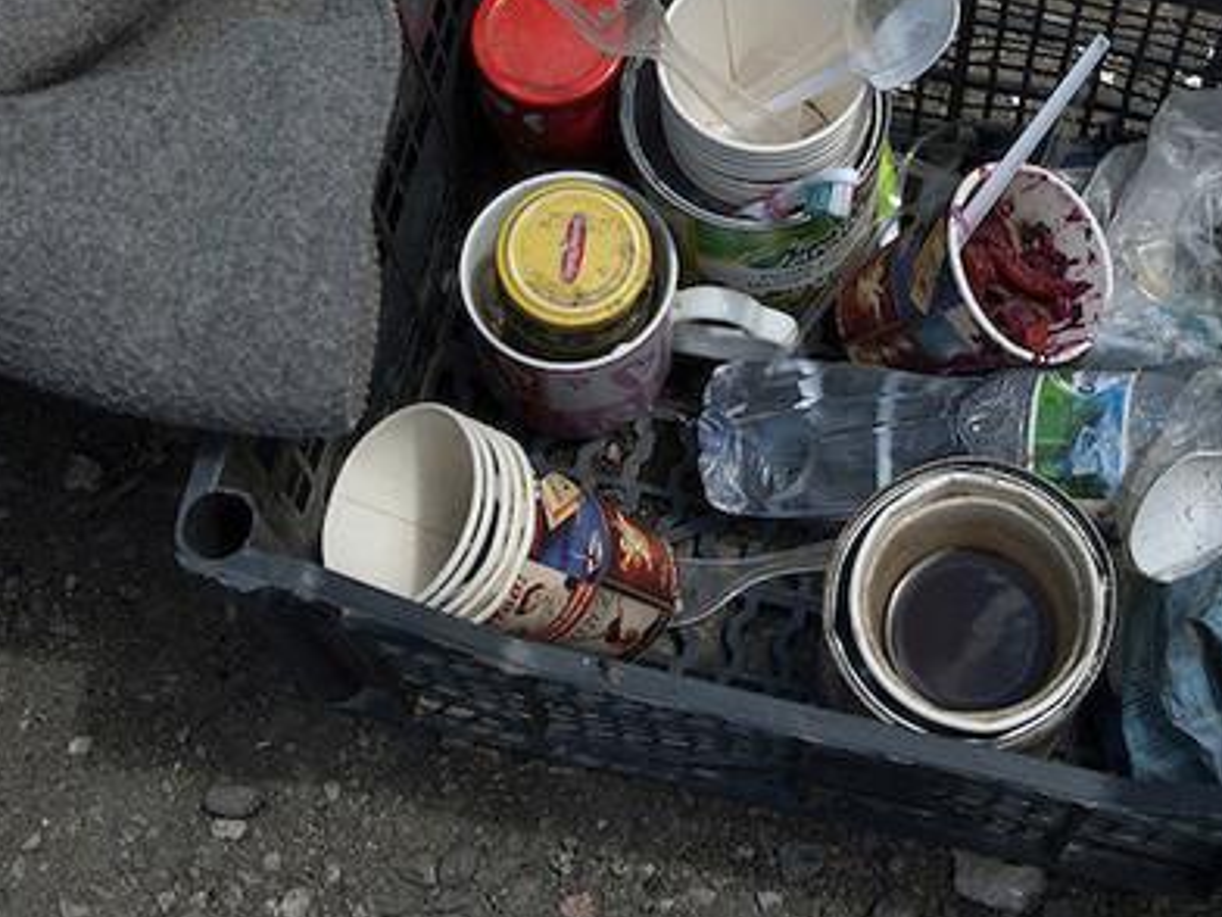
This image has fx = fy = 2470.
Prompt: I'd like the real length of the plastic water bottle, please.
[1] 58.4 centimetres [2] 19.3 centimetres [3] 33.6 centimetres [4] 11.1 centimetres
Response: 2

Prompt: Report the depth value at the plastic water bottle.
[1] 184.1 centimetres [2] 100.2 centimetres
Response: 2

